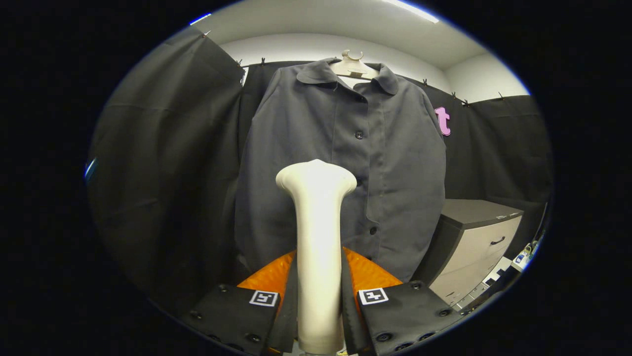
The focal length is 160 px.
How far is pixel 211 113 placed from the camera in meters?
0.675

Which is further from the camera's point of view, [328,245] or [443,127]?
[443,127]

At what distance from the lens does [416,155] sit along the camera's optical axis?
30.4 centimetres

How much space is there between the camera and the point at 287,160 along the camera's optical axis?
29.0 cm

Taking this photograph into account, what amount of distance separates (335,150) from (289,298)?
0.279m

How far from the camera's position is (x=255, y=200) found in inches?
10.74

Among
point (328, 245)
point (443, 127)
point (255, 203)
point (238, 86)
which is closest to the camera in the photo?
point (328, 245)

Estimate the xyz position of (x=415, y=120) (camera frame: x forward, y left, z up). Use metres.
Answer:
(0.312, -0.232, 0.177)

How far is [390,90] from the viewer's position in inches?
11.83

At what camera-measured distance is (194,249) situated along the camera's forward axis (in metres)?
0.554

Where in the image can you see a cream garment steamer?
(317, 222)

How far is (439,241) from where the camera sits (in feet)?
0.980

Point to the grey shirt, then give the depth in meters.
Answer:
(345, 163), 0.298 meters

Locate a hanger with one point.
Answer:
(352,64)

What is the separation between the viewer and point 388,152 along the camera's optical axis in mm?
303

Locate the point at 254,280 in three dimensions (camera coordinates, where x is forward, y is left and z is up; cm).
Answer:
(8.2, 4.3, -7.2)

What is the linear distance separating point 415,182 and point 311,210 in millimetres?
271

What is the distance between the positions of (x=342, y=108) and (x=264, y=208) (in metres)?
0.273

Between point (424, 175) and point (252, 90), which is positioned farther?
point (252, 90)

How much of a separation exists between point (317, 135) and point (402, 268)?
0.391 metres
